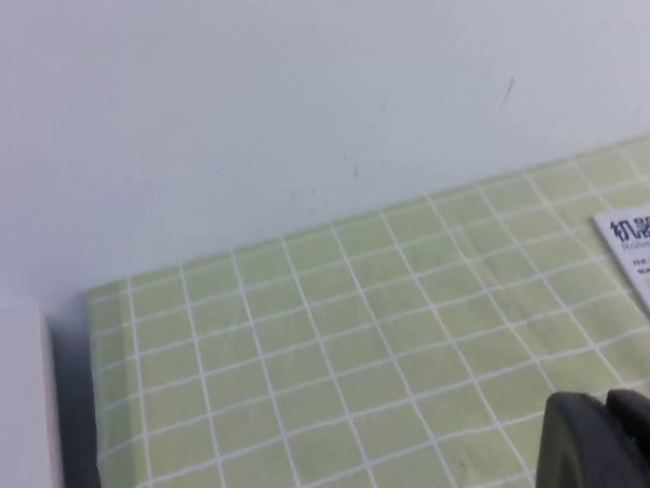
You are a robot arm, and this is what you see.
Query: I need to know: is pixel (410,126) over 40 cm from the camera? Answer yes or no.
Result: Yes
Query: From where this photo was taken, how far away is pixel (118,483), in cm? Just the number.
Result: 49.8
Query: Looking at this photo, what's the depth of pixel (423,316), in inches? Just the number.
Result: 22.7
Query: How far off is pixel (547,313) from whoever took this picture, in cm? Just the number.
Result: 56.0
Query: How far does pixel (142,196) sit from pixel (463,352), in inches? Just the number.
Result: 11.8
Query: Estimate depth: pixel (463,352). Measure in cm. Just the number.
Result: 54.3
